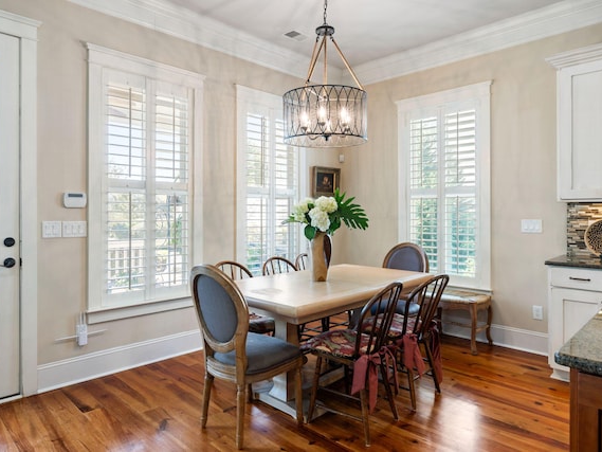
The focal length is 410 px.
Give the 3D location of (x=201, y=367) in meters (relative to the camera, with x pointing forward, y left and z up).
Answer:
(3.46, 0.84, -1.20)

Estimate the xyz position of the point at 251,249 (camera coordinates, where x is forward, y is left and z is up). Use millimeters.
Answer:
(4332, 526, -246)

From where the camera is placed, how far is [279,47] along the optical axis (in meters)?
4.45

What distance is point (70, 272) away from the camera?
10.1ft

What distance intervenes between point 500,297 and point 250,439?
2.89m

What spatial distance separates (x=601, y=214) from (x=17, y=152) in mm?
4539

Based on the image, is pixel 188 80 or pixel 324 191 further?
pixel 324 191

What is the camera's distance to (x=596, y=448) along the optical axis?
1081mm

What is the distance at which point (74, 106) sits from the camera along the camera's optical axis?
3.08 meters

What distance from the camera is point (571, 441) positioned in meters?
1.11

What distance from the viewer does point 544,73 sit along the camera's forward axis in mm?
3778

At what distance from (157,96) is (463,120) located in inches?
118

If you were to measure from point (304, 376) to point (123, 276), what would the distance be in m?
1.67

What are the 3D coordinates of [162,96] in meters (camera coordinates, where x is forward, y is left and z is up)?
(3.60, 1.22, 1.14)

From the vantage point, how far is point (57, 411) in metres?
2.64

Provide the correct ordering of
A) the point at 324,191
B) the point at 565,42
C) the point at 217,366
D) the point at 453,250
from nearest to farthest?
1. the point at 217,366
2. the point at 565,42
3. the point at 453,250
4. the point at 324,191

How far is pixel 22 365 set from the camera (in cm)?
283

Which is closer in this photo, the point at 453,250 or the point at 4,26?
the point at 4,26

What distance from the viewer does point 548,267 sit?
10.8 ft

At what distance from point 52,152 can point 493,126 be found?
3902 mm

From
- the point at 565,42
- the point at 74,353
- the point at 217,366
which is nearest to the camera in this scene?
the point at 217,366

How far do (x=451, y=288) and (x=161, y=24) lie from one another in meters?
3.76

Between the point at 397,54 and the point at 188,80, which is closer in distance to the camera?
the point at 188,80
